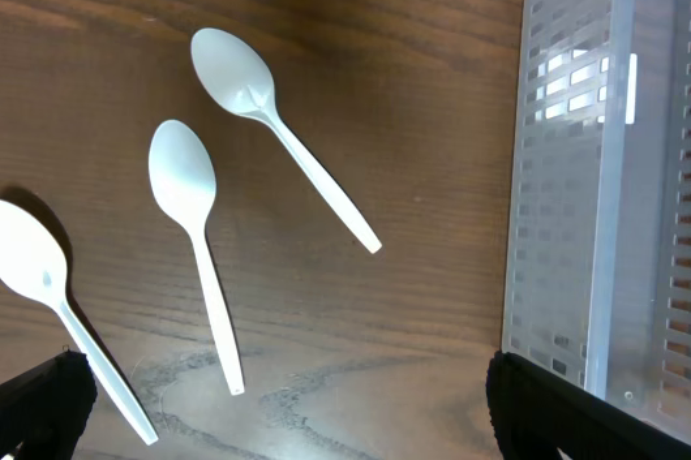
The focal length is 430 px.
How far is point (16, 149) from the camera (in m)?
0.242
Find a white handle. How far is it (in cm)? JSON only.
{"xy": [213, 296], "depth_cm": 25.4}
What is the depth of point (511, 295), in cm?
26.3
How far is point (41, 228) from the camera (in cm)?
23.6
